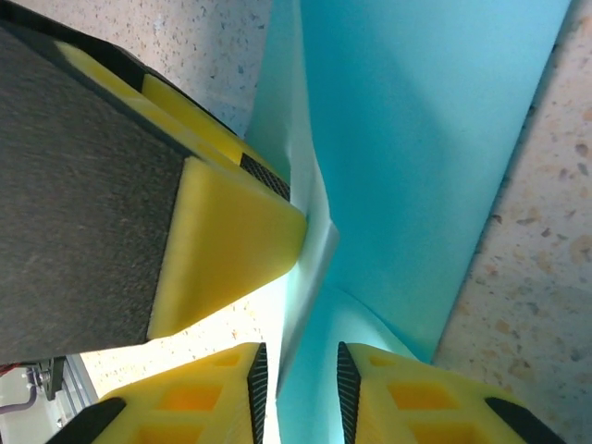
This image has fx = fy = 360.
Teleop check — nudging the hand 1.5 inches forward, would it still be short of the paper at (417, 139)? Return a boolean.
False

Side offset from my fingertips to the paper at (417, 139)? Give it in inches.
1.2 to the right

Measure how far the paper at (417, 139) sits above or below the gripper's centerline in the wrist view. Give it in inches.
2.0 up

